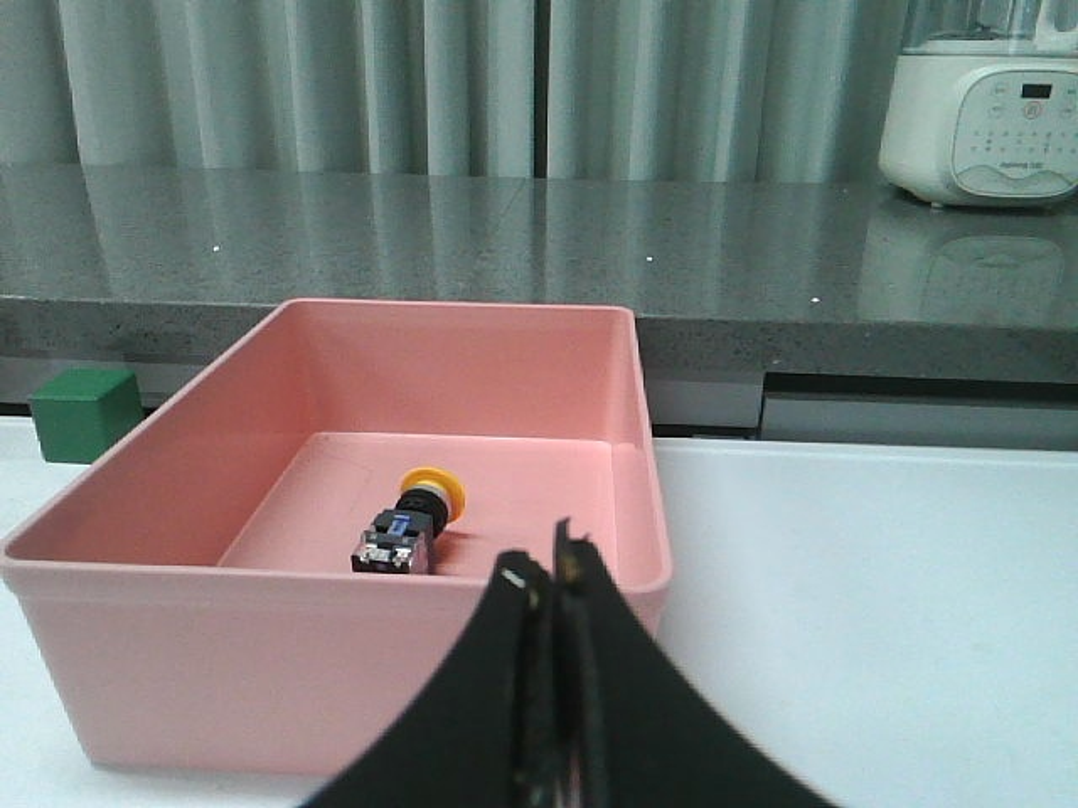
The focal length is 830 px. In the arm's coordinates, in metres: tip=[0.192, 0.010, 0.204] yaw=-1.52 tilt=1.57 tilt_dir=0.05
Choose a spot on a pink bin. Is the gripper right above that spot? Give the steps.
Pink bin: at (336, 672)
Where the gripper would land: below the picture
Error right in the picture ≈ -0.079 m
Error up in the picture ≈ 0.145 m
Picture right, in the arm's axes = (cos(yaw), sin(yaw)) = (cos(-1.52), sin(-1.52)) = (0.051, -0.999)
Picture up, in the arm's axes = (-sin(yaw), cos(yaw)) = (0.999, 0.051)
Move = error right × picture right + error up × picture up = -0.079 × (0.051, -0.999) + 0.145 × (0.999, 0.051) = (0.141, 0.086) m
Goal = tip + move = (0.192, 0.010) + (0.141, 0.086) = (0.333, 0.096) m
Distance to move = √(0.141² + 0.086²) = 0.165 m
Lined up (within 0.02 m)? 0.165 ≥ 0.02, so no
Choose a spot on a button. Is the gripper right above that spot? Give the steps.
Button: at (408, 522)
Where the gripper would land: below the picture
Error right in the picture ≈ -0.073 m
Error up in the picture ≈ 0.273 m
Picture right, in the arm's axes = (cos(yaw), sin(yaw)) = (cos(-1.52), sin(-1.52)) = (0.051, -0.999)
Picture up, in the arm's axes = (-sin(yaw), cos(yaw)) = (0.999, 0.051)
Move = error right × picture right + error up × picture up = -0.073 × (0.051, -0.999) + 0.273 × (0.999, 0.051) = (0.269, 0.087) m
Goal = tip + move = (0.192, 0.010) + (0.269, 0.087) = (0.461, 0.097) m
Distance to move = √(0.269² + 0.087²) = 0.283 m
Lined up (within 0.02 m)? 0.283 ≥ 0.02, so no
